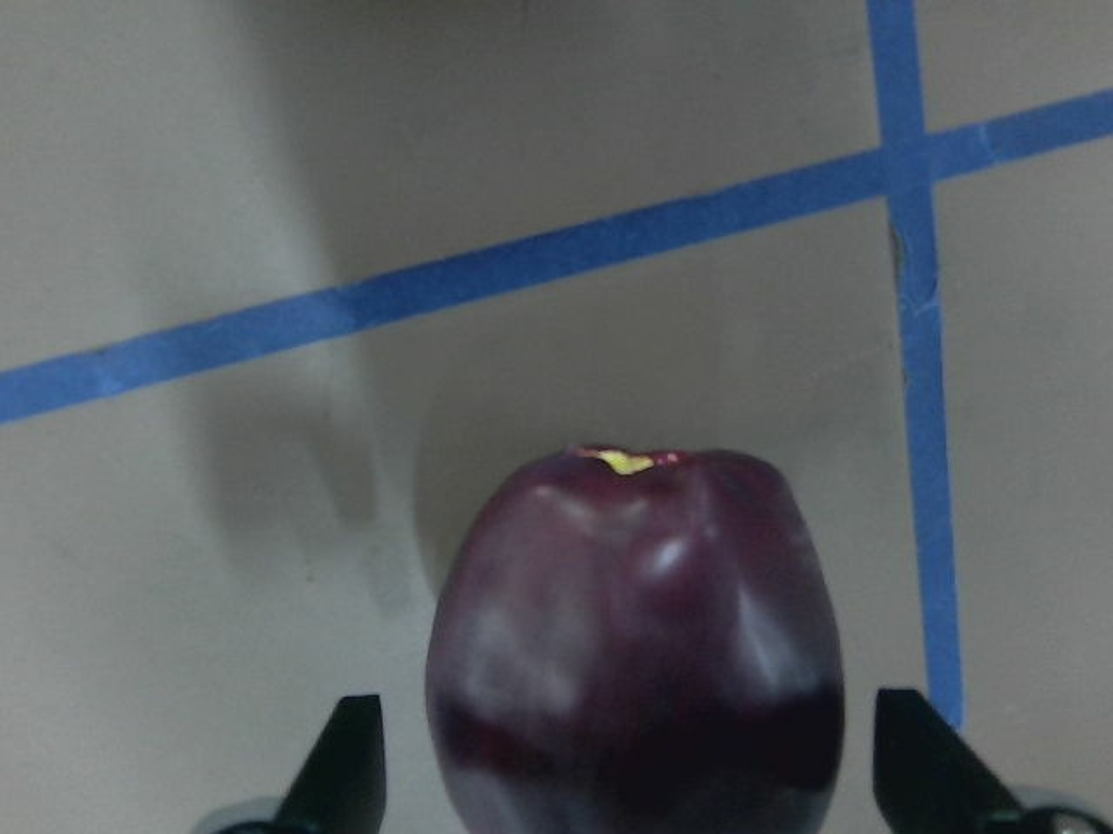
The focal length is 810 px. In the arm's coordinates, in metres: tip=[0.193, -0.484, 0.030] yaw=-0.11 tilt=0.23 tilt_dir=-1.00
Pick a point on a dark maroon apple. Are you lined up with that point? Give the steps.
Dark maroon apple: at (635, 628)
Going straight down, the gripper lands at: (623, 709)
Error right in the image: about -0.001 m
Error up in the image: about 0.027 m
Image right, in the arm's axes = (cos(yaw), sin(yaw)) = (cos(-0.11), sin(-0.11)) = (0.994, -0.110)
Image up, in the arm's axes = (-sin(yaw), cos(yaw)) = (0.110, 0.994)
Move = error right * image right + error up * image up = -0.001 * (0.994, -0.110) + 0.027 * (0.110, 0.994) = (0.002, 0.027) m
Target = tip + move = (0.193, -0.484) + (0.002, 0.027) = (0.195, -0.457) m
Length of the move = sqrt(0.002^2 + 0.027^2) = 0.027 m
Lined up (within 0.02 m)? 0.027 >= 0.02, so no
